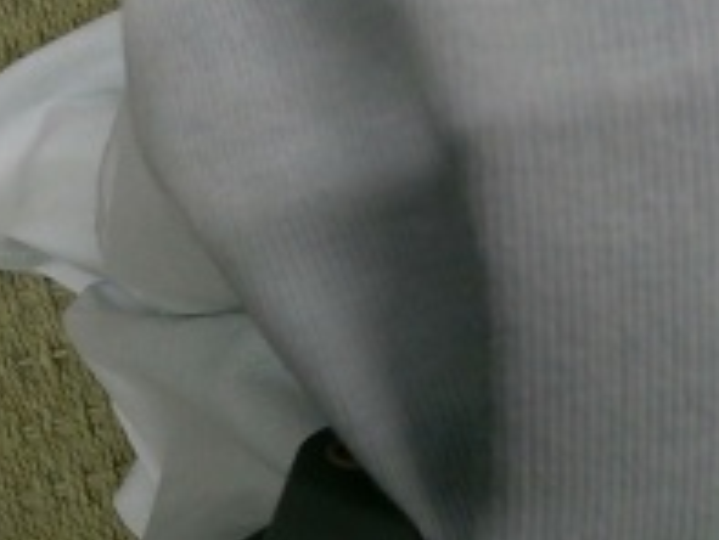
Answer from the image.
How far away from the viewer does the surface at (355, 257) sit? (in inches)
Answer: 2.7
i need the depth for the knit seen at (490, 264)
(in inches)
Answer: 2.4
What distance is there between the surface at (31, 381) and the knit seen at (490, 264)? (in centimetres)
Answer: 26.6
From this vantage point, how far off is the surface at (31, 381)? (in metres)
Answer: 0.291
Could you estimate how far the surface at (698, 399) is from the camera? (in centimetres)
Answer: 5.9
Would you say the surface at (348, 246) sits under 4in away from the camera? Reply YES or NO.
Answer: YES
